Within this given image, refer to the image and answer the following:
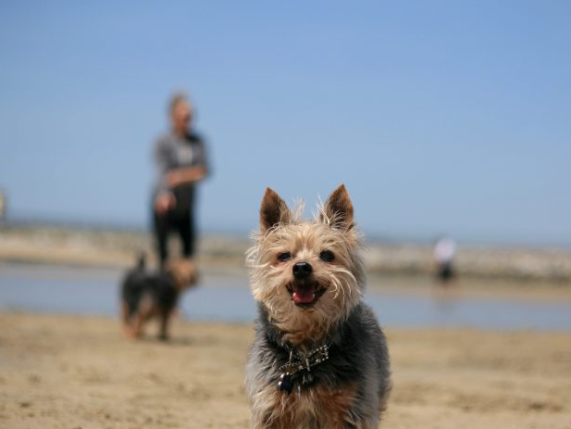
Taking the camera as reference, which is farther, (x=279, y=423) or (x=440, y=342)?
(x=440, y=342)

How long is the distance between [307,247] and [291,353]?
2.05 feet

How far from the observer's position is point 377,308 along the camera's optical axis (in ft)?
64.5

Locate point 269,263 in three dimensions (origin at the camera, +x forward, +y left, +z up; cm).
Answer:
(459, 9, -29)

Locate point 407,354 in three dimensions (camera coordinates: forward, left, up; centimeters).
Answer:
(1130, -182, -208)

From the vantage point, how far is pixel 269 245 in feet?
15.2

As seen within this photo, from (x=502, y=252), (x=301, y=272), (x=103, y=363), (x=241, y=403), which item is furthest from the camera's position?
(x=502, y=252)

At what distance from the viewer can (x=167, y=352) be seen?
1026cm

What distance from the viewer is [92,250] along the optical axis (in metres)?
36.3

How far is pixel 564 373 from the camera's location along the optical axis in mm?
9962

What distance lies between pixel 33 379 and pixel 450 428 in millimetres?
4065

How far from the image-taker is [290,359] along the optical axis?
444 centimetres

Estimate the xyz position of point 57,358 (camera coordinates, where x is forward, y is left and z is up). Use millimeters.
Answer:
(9092, 2651, -1675)

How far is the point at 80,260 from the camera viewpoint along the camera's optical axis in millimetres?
29540

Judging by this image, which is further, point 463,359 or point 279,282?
point 463,359

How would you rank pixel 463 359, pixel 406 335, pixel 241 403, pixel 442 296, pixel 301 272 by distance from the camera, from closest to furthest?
1. pixel 301 272
2. pixel 241 403
3. pixel 463 359
4. pixel 406 335
5. pixel 442 296

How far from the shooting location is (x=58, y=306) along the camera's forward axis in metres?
15.5

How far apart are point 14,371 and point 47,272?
15.8 metres

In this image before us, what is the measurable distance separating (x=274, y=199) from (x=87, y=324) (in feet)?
27.7

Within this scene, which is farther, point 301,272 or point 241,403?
point 241,403

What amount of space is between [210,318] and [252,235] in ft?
35.3

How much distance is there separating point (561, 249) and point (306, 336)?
67.8 metres

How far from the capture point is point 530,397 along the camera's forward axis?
8203mm
